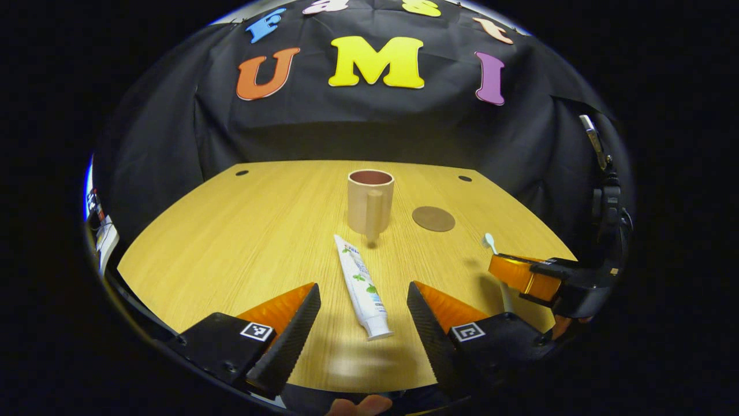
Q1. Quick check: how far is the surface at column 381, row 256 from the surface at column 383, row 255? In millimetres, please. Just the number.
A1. 5

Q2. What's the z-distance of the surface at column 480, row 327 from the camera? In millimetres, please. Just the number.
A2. 64

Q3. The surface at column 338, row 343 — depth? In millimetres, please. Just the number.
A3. 148

